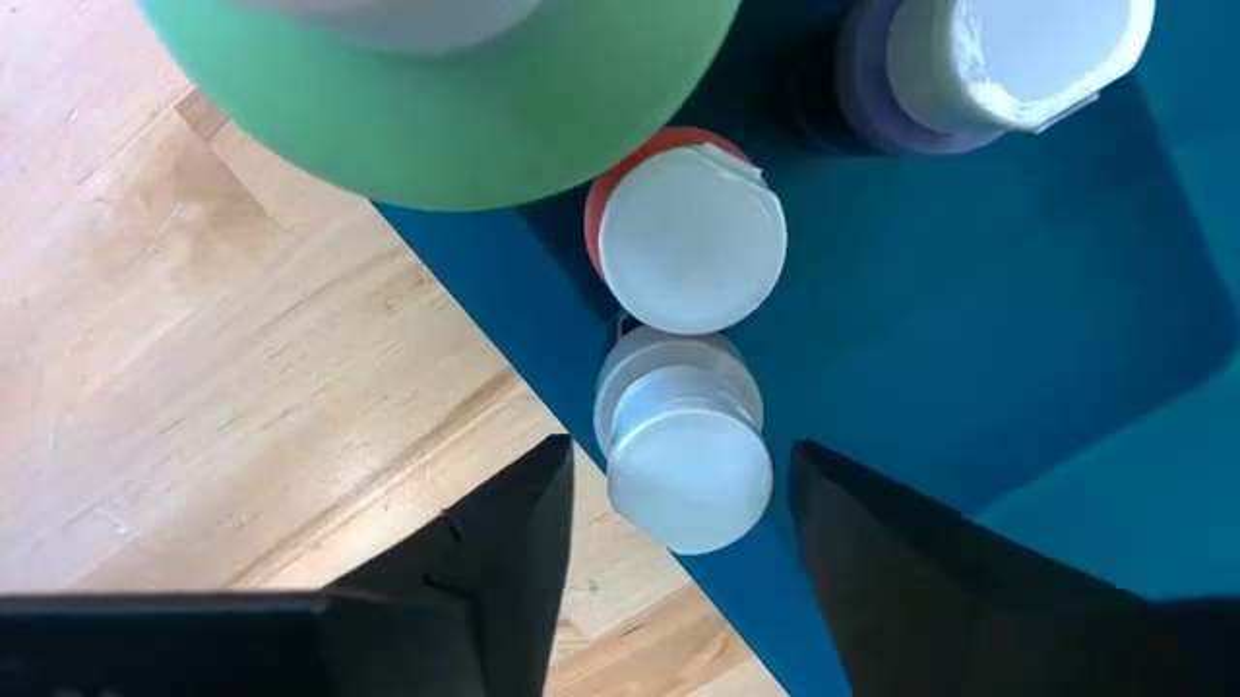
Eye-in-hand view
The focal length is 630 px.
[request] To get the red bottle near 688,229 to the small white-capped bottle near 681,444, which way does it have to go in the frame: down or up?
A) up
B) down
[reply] B) down
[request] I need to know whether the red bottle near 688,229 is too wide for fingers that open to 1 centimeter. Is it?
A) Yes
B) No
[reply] A) Yes
